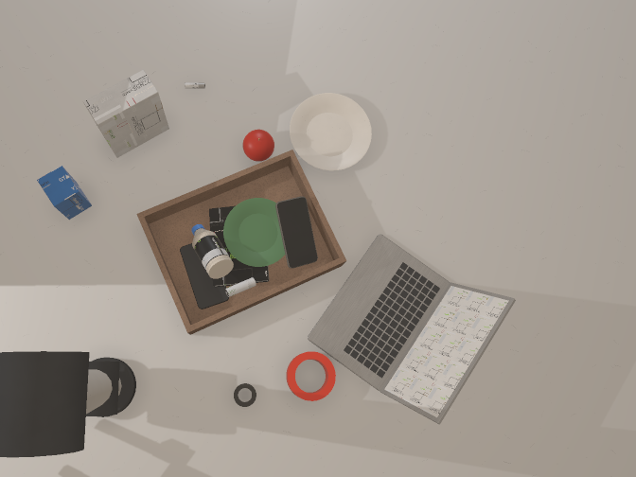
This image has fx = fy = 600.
Let me know the depth of the bottle at 211,252. [m] Reply in plain English.

The depth of the bottle at 211,252 is 1.34 m.

From this vantage point, how far off is the phone at 202,280 (m)? Reply in plain English.

The z-distance from the camera to the phone at 202,280 is 1.42 m.

please estimate depth for the box at 64,192
[m] Reply in plain English.

The estimated depth of the box at 64,192 from the camera is 1.32 m.

What is the distance between the spot at 340,127 and the box at 64,192, measured point to point (m)? Reply in plain English.

The spot at 340,127 and the box at 64,192 are 0.69 m apart.

Roughly how far is the spot at 420,278 from the phone at 202,280 in the actual scene (m)? Reply in plain English.

distance from the spot at 420,278 to the phone at 202,280 is roughly 0.53 m

distance camera the spot at 420,278
[m] Reply in plain English.

Seen from the camera, the spot at 420,278 lies at a depth of 1.49 m.

What's the camera depth reading for the spot at 50,464 (m)? Reply in plain English.

Seen from the camera, the spot at 50,464 lies at a depth of 1.31 m.

